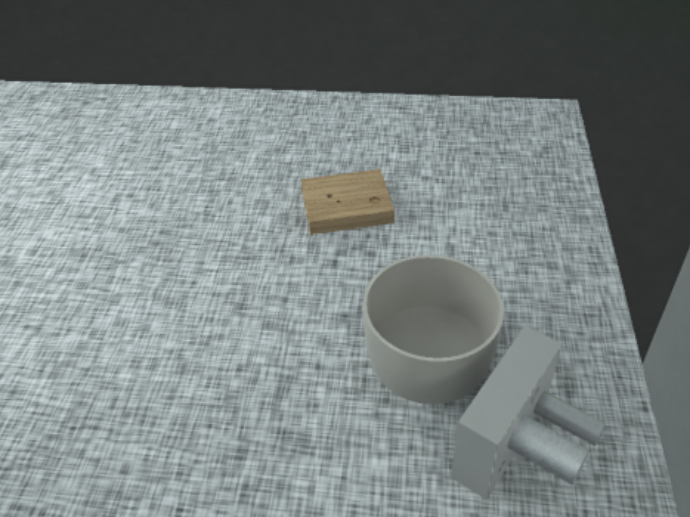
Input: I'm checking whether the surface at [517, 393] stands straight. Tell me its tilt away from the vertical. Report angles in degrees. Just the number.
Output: 89
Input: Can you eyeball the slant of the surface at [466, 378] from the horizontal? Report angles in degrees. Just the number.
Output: 85
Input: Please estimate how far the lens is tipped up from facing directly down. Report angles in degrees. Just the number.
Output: 45
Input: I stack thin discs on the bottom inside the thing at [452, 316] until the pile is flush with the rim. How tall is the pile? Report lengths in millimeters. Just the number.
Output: 62
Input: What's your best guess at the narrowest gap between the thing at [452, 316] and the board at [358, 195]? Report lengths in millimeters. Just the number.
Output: 122
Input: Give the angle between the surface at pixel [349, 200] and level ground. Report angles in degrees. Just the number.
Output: 0
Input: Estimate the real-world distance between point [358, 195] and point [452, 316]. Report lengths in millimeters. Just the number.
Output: 189
